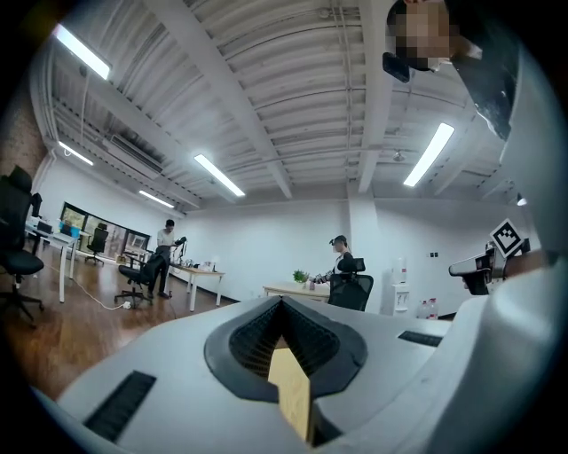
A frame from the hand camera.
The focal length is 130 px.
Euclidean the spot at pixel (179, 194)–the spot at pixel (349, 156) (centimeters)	465
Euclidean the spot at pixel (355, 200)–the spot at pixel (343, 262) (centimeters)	157
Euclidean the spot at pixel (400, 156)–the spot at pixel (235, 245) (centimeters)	375
